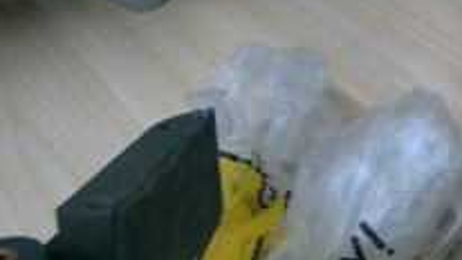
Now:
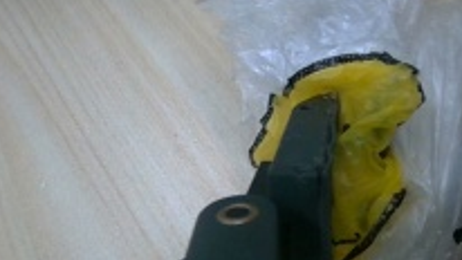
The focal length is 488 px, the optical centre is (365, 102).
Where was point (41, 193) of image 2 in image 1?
hidden
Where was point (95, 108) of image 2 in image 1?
hidden
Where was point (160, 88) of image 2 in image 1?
hidden
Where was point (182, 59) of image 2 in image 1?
hidden
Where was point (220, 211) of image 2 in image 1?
on the gripper
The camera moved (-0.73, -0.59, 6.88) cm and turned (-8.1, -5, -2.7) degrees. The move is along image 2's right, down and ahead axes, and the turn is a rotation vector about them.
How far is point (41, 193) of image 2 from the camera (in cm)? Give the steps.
Same point in image 1: hidden, so can't triangulate
Estimated depth ≈ 13.3 cm
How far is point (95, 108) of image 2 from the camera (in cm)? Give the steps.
Same point in image 1: hidden, so can't triangulate
Estimated depth ≈ 14.3 cm
